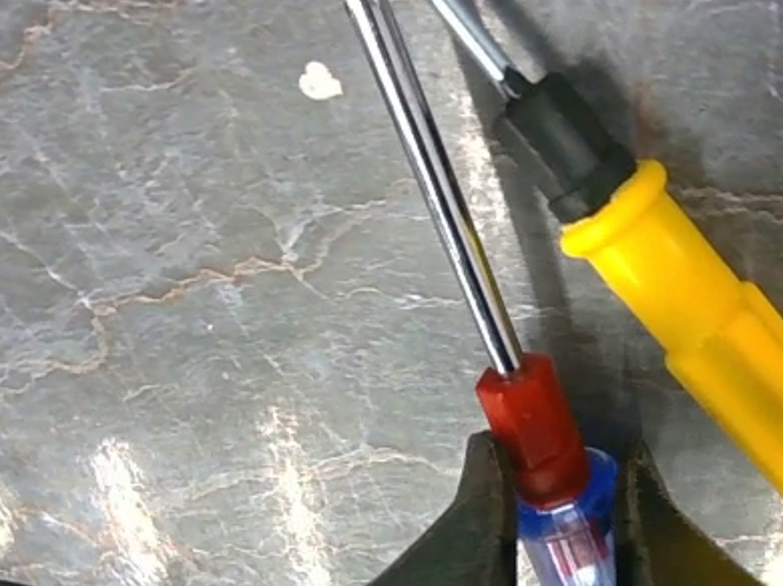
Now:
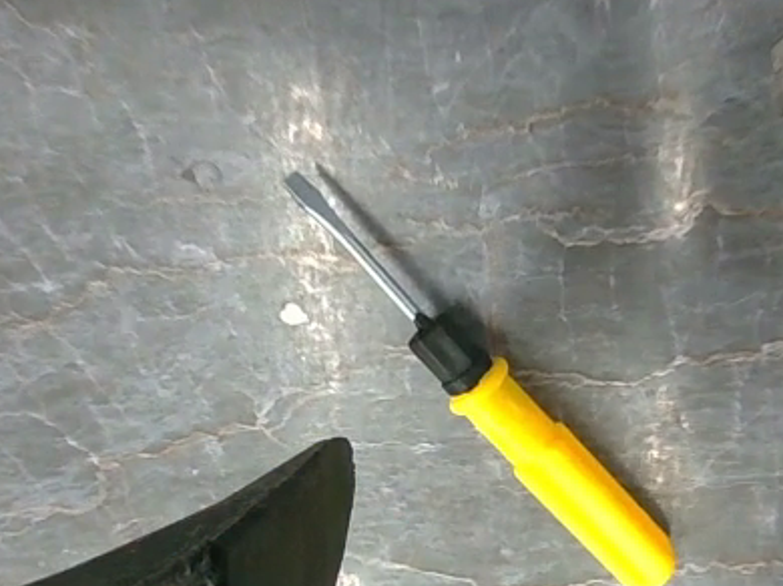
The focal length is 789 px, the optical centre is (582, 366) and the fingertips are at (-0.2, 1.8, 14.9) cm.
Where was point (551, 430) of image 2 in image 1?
[733, 295]
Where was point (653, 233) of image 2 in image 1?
out of view
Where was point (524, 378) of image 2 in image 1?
[693, 202]
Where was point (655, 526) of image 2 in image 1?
out of view
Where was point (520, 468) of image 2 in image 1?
[678, 357]
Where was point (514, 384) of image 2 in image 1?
[676, 211]
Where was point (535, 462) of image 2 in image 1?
[703, 347]
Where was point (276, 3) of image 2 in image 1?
out of view
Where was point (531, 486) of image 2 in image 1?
[694, 388]
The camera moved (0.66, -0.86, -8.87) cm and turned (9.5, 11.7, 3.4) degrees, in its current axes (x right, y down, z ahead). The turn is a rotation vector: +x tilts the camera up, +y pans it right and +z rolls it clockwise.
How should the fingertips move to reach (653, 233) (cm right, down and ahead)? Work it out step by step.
Match in image 1: out of view, so can't triangulate
Estimated depth ≈ 20.2 cm
Right of the camera = (x - centre x) · depth / focal length = (653 - 582) · 20.2 / 789 = 1.8 cm
Down from the camera = (y - centre y) · depth / focal length = (233 - 366) · 20.2 / 789 = -3.4 cm
From the fingertips = (right, down, depth) - fingertips = (1.8, -3.4, 20.2) - (-0.2, 1.8, 14.9) = (2.0, -5.2, 5.3) cm
Between the fingers? no
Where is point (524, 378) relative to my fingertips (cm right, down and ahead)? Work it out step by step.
Match in image 1: (693, 202)
Lens distortion: small
Without the rotation = (693, 202) rotated by (-9.5, -11.7, -3.4) degrees = (524, 335)
Parallax in y = 335 - 378 = -43 px
Pixels from centre = 335 - 366 = -31 px
Depth = (focal length · move down - pixels from centre · move ahead) / parallax = (789 · (-0.86) - (-31) · (-8.87)) / (-43) = (-678.54 - 274.97) / (-43) = -953.51 / (-43) = 22.2 cm
Right of the camera = (x - centre x) · depth / focal length = (524 - 582) · 22.2 / 789 = -1.6 cm
Down from the camera = (y - centre y) · depth / focal length = (378 - 366) · 22.2 / 789 = 0.3 cm
From the fingertips = (right, down, depth) - fingertips = (-1.6, 0.3, 22.2) - (-0.2, 1.8, 14.9) = (-1.4, -1.5, 7.3) cm
Between the fingers? no
